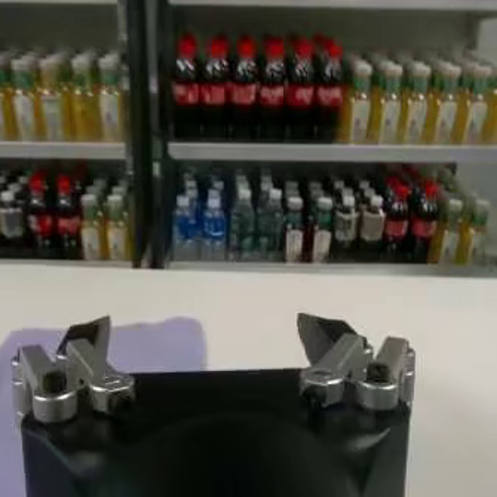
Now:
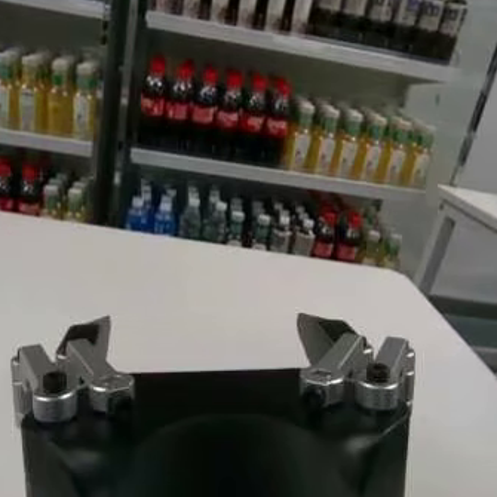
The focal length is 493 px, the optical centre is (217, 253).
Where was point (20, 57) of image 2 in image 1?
[37, 61]
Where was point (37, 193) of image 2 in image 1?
[75, 205]
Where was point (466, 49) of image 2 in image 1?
out of view
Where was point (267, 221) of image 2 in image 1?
[329, 204]
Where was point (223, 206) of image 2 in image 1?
[277, 194]
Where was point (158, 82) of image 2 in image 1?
[189, 64]
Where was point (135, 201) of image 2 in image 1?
[180, 200]
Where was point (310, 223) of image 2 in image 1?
[379, 200]
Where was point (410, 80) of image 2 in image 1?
[481, 16]
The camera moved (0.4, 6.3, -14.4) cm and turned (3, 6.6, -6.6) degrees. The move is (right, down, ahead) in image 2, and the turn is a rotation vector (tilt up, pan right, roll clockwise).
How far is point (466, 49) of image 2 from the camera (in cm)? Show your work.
Match in image 1: out of view, so can't triangulate
Estimated depth ≈ 136.5 cm
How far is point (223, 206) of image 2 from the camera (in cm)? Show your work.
Match in image 1: (277, 194)
Lens distortion: small
With the camera's turn undone = (277, 194) rotated by (-3, -6.6, 6.6) degrees = (225, 224)
Shift in y = 224 − 206 = 18 px
Pixels from centre = 224 − 253 = -29 px
Depth = (focal length × move down − pixels from centre × move ahead) / shift = (493 × 6.3 − (-29) × (-14.4)) / 18 = (3105.9 − 417.6) / 18 = 2688.3 / 18 = 149.4 cm
